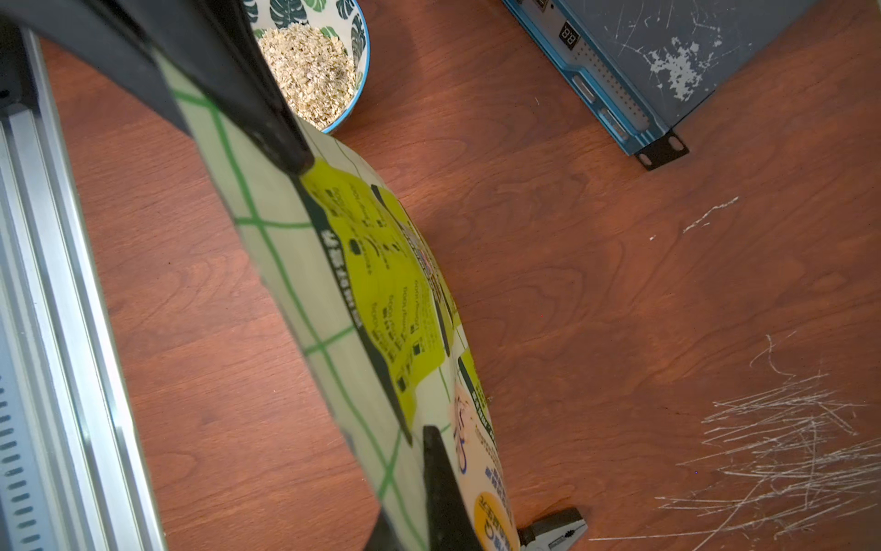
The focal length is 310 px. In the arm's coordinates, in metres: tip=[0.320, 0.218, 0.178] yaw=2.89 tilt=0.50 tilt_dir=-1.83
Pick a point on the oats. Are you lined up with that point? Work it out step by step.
Oats: pixel (310, 72)
Going straight down, the gripper lands at: (426, 341)
Offset right in the image: about -0.091 m
Offset up in the image: about 0.199 m
Image right, in the arm's axes = (cos(yaw), sin(yaw)) = (cos(2.89), sin(2.89)) = (-0.969, 0.249)
Image up, in the arm's axes = (-sin(yaw), cos(yaw)) = (-0.249, -0.969)
Move = offset right * image right + offset up * image up = -0.091 * (-0.969, 0.249) + 0.199 * (-0.249, -0.969) = (0.039, -0.215) m
Goal = tip + move = (0.320, 0.218) + (0.039, -0.215) = (0.359, 0.003) m
Distance to move = sqrt(0.039^2 + (-0.215)^2) = 0.219 m
Lined up (within 0.02 m)? 0.219 >= 0.02, so no
